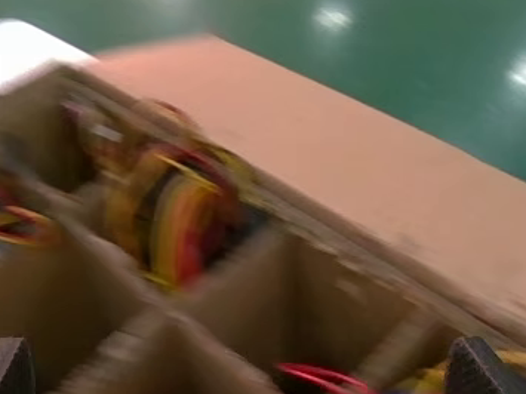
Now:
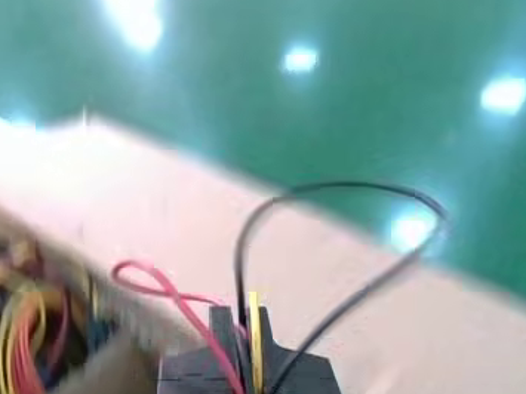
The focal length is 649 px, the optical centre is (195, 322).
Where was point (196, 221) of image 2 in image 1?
[335, 132]
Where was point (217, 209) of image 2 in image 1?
[353, 120]
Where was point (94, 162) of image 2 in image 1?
[228, 72]
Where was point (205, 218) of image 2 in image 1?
[343, 130]
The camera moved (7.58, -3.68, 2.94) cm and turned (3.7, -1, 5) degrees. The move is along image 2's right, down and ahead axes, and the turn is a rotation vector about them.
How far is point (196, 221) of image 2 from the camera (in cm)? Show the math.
Same point in image 1: (335, 132)
Lens distortion: small
Corrected for the turn = (335, 132) rotated by (-3.7, 1, -5) degrees = (329, 164)
Parallax in x = 329 - 196 = 133 px
Pixels from centre = 329 - 195 = 134 px
Depth = (focal length × move right - pixels from centre × move ahead) / parallax = (649 × 7.58 - 134 × 2.94) / 133 = (4919.42 - 393.96) / 133 = 4525.46 / 133 = 34.0 cm
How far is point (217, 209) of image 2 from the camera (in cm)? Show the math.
Same point in image 1: (353, 120)
Lens distortion: small
Corrected for the turn = (353, 120) rotated by (-3.7, 1, -5) degrees = (346, 151)
Parallax in x = 346 - 217 = 129 px
Pixels from centre = 346 - 195 = 151 px
Depth = (focal length × move right - pixels from centre × move ahead) / parallax = (649 × 7.58 - 151 × 2.94) / 129 = (4919.42 - 443.94) / 129 = 4475.48 / 129 = 34.7 cm
